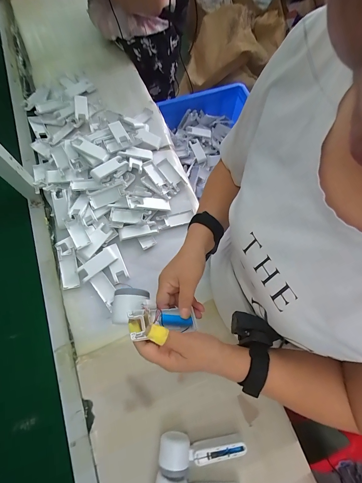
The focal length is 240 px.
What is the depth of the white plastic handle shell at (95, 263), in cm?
61.2
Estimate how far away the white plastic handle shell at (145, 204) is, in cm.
66.3
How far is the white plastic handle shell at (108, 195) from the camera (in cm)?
64.5
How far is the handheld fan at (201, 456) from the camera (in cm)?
47.1
